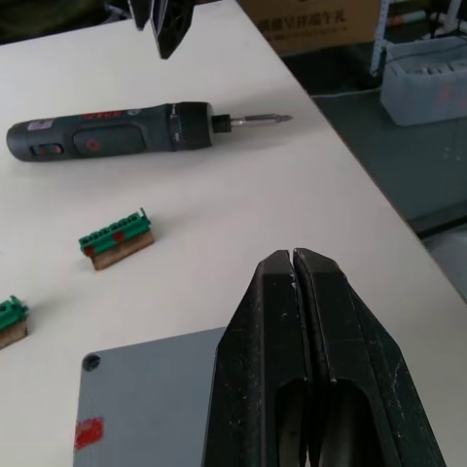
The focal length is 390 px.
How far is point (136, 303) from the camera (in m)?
0.249
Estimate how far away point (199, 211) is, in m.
0.292
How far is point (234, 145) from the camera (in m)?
0.336
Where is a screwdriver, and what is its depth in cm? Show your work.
Location: (186, 125)
Edges: (6, 140), (291, 117)
Apparent size = sqrt((291 - 6)^2 + (140 - 117)^2) = 286 px
Actual size: about 24.5 cm
Depth = focal length * actual size / apparent size = 390 * 24.5 / 286 = 33.4 cm
